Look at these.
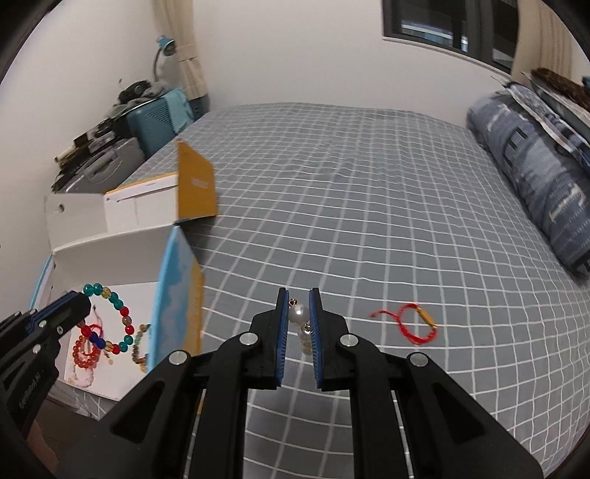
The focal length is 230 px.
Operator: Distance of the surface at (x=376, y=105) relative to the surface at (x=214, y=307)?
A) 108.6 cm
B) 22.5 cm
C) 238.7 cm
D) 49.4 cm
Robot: A) 108.6 cm
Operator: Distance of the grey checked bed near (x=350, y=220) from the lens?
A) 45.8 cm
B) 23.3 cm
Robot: A) 45.8 cm
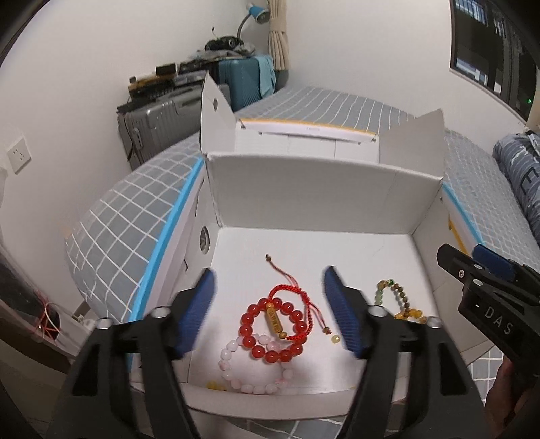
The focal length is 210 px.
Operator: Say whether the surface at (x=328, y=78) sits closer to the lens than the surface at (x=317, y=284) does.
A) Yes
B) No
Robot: B) No
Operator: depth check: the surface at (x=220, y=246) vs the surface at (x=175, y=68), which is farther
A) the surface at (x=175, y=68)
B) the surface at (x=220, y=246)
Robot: A) the surface at (x=175, y=68)
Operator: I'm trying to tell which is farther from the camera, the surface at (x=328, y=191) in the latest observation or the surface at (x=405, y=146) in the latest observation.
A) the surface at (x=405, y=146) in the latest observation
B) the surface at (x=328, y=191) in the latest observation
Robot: A) the surface at (x=405, y=146) in the latest observation
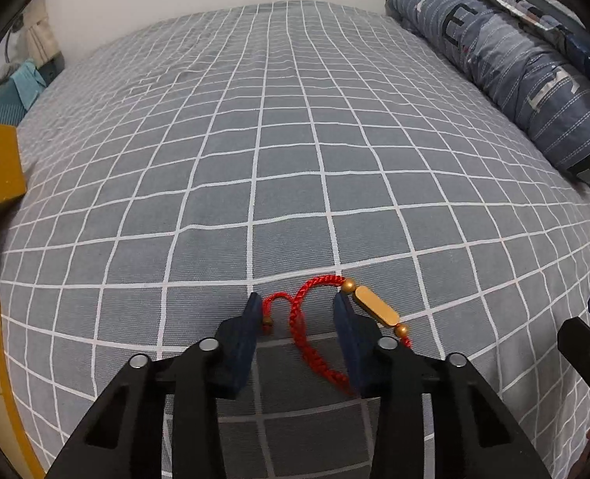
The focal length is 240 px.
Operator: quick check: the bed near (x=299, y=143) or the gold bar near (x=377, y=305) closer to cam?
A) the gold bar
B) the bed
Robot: A) the gold bar
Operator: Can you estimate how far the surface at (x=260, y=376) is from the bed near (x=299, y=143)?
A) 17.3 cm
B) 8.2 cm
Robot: A) 17.3 cm
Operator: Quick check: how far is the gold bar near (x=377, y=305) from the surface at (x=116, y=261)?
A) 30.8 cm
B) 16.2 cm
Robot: B) 16.2 cm
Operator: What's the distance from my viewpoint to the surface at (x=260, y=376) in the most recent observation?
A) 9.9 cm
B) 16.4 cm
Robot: A) 9.9 cm
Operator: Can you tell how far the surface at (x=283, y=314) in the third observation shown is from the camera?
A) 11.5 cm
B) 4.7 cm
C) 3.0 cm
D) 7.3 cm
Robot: A) 11.5 cm
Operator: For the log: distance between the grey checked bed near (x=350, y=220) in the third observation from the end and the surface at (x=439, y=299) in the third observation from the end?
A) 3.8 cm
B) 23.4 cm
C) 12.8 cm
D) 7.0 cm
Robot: B) 23.4 cm
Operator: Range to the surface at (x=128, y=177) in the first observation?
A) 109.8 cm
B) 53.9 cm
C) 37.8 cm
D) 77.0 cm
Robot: D) 77.0 cm
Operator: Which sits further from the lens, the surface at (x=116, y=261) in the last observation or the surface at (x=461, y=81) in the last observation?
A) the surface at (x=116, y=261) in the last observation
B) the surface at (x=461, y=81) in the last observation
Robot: B) the surface at (x=461, y=81) in the last observation
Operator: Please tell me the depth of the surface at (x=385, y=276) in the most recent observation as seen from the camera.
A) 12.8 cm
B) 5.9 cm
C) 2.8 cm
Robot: A) 12.8 cm
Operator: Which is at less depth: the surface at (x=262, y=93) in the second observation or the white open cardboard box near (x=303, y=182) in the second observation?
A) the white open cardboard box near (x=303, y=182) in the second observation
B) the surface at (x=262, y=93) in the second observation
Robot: A) the white open cardboard box near (x=303, y=182) in the second observation
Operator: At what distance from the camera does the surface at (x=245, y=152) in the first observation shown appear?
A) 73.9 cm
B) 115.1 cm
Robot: A) 73.9 cm
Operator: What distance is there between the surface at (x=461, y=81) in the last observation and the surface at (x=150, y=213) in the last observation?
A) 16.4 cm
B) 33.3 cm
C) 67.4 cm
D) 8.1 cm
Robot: C) 67.4 cm
